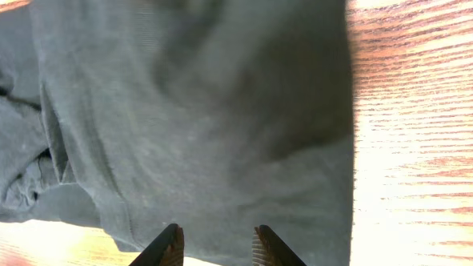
Q1. does the tool need to go right to center on the garment at (191,120)
Format: JSON
A1. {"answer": false}

Q2. How much farther forward along the tool axis is the garment at (191,120) than the fingertips (mm)? Format: JSON
A2. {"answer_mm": 73}

